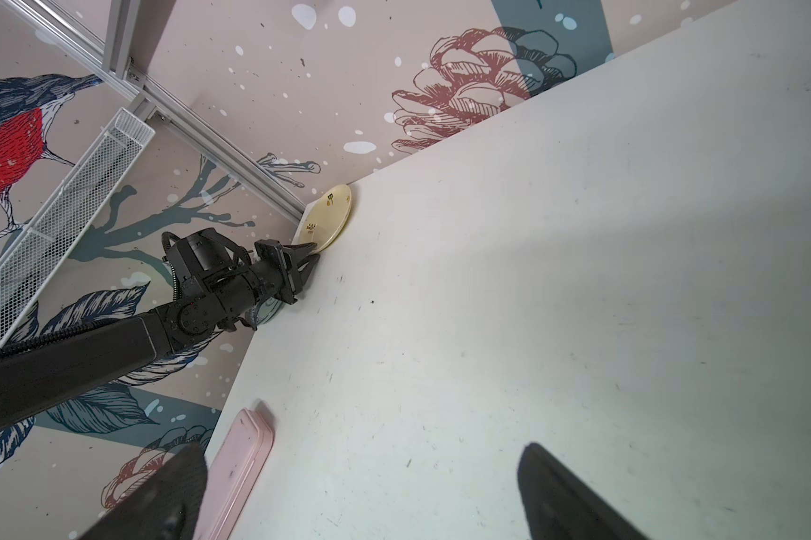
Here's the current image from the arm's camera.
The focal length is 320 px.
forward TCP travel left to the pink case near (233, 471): 0.209 m
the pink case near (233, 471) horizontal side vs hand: left
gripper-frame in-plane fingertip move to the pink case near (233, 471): left by 0.169 m, down by 0.321 m
